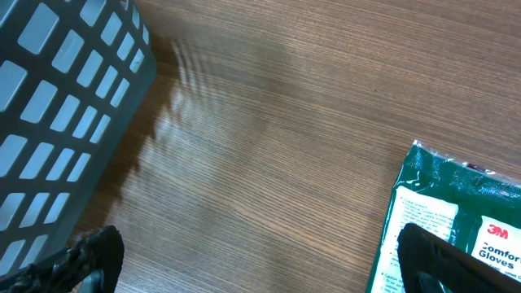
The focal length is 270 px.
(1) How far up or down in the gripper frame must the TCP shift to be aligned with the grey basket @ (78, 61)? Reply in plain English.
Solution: Move the gripper 4.6 centimetres up.
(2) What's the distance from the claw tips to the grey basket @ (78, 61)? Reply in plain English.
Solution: It measures 17.8 centimetres.
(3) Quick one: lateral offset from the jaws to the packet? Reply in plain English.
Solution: Around 17.2 centimetres right.
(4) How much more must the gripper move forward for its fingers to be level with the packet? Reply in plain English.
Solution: It's 12.0 centimetres.
